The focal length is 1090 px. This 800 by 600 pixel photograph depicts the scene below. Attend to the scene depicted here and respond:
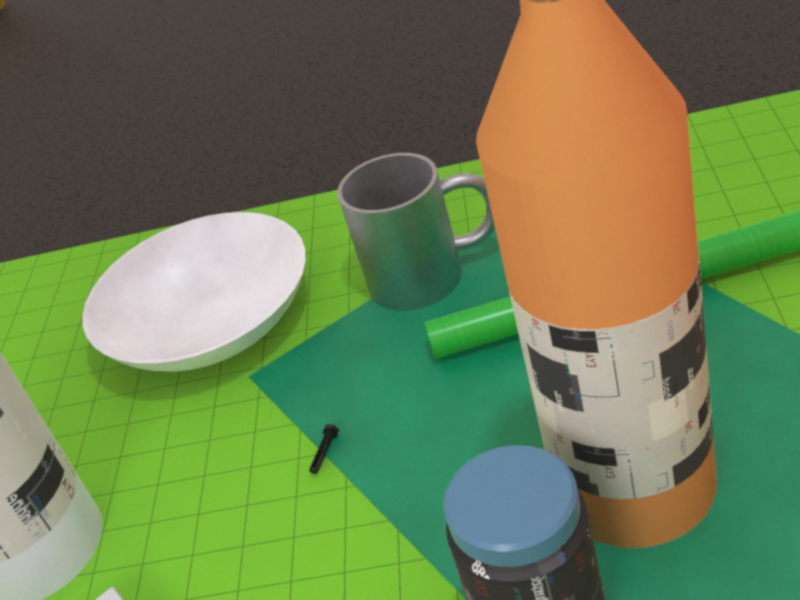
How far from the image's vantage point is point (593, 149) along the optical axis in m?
0.424

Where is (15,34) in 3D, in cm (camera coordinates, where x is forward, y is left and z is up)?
(317.8, 111.7, 77.2)

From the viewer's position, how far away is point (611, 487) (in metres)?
0.543

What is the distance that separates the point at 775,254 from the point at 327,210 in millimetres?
355

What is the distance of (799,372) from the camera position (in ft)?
2.087

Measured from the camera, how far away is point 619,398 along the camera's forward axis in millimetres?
501

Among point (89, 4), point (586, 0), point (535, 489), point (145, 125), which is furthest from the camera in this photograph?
point (89, 4)

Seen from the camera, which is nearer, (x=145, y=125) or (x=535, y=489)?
(x=535, y=489)

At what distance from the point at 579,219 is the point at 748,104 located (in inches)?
19.10

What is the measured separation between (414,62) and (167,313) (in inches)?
68.22

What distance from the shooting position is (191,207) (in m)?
2.200

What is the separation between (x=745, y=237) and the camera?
0.701 m

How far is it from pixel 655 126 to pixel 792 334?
0.283 meters

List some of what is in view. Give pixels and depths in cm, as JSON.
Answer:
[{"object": "bolt", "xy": [323, 447], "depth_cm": 67.1}, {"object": "jar", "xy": [520, 528], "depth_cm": 47.5}]

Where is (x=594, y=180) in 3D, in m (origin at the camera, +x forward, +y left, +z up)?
(0.426, -0.076, 0.047)

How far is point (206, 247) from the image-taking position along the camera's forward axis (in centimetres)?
84.5

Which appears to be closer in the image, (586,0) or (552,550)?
(586,0)

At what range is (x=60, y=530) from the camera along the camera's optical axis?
2.072 ft
